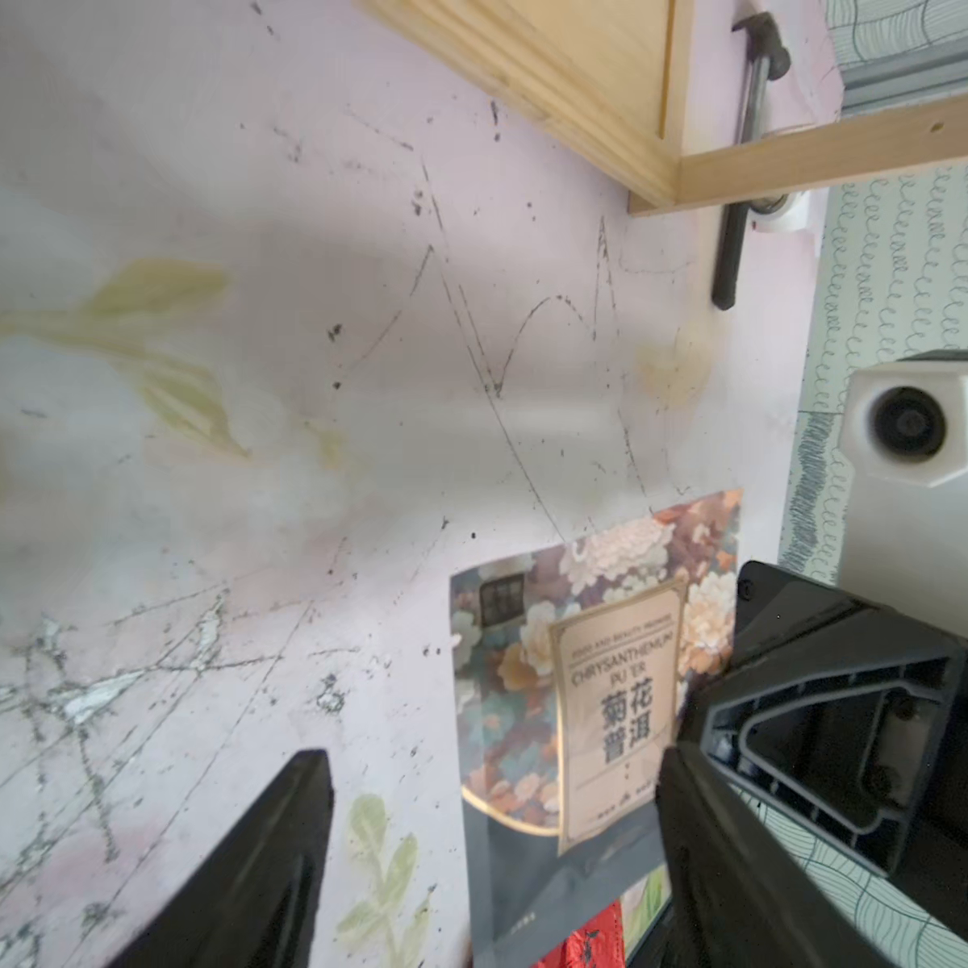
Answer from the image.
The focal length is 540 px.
(1) Would a hand coming straight in from the left edge of the frame pass the hammer seen at (766, 48)'s horizontal position before reaching the packet seen at (594, 623)'s?
Solution: no
(2) If the photo is rotated 90 degrees clockwise, which ends up farther right: the hammer seen at (766, 48) or the packet seen at (594, 623)?
Solution: the hammer
(3) Is the claim 'the packet seen at (594, 623) is nearer the camera than the hammer seen at (766, 48)' false?
Solution: no
(4) If I put my fingers on the left side of the packet seen at (594, 623), from the camera's view, are they between the packet seen at (594, 623) and the hammer seen at (766, 48)?
Solution: no
